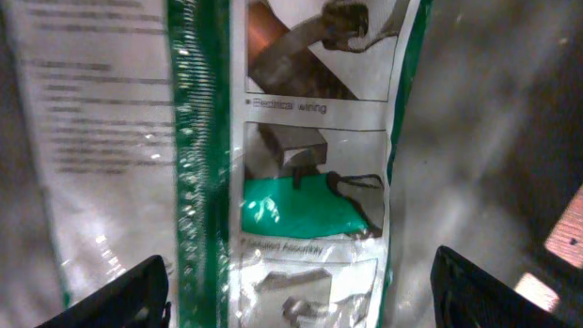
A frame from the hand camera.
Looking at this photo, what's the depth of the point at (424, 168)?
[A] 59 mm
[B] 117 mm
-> [B]
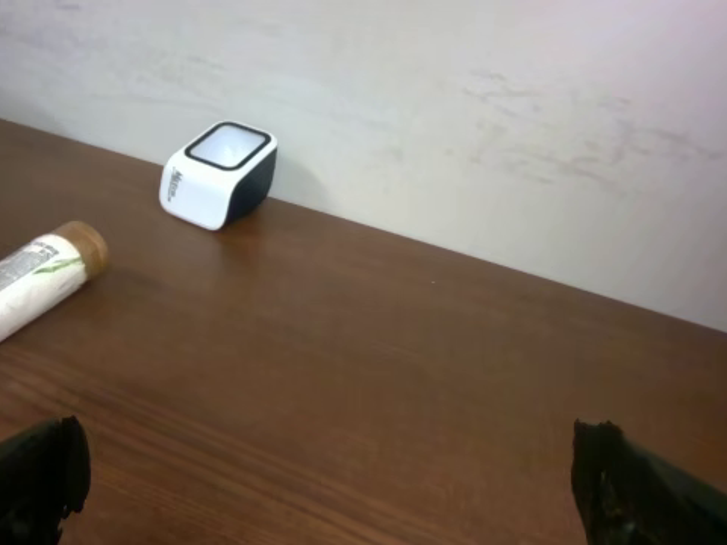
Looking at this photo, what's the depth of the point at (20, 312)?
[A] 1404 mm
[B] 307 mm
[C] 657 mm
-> [B]
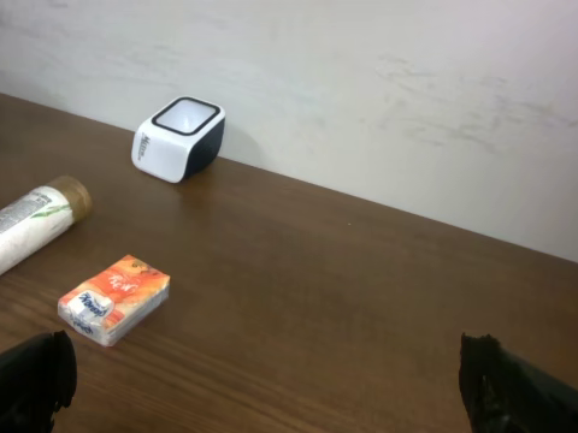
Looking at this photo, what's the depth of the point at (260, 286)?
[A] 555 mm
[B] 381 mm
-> [B]
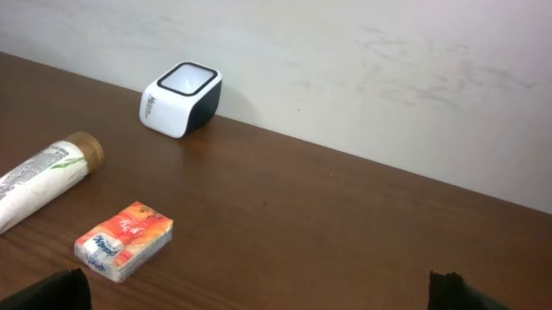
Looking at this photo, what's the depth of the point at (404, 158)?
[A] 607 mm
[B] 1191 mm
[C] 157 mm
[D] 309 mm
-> [A]
